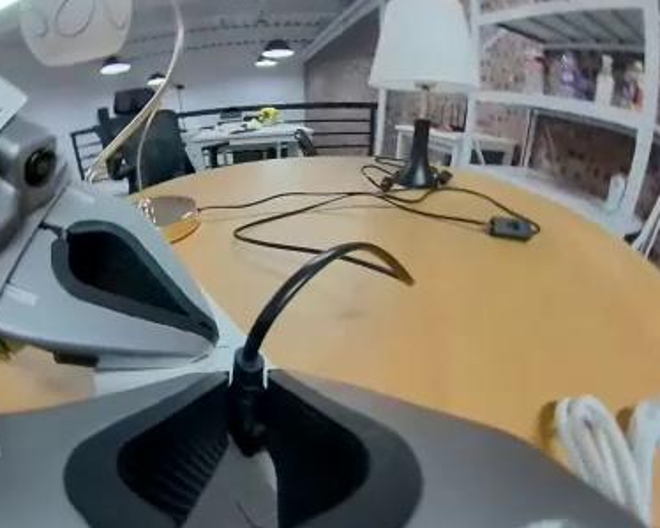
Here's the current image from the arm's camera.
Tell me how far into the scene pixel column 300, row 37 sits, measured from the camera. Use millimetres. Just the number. 3905
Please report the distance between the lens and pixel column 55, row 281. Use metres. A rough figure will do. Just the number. 0.07
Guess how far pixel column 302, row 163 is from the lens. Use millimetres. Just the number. 688
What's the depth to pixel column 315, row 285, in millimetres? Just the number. 237
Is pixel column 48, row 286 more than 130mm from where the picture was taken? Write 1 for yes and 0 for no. 0
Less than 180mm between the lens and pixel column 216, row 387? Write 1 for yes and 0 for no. 1
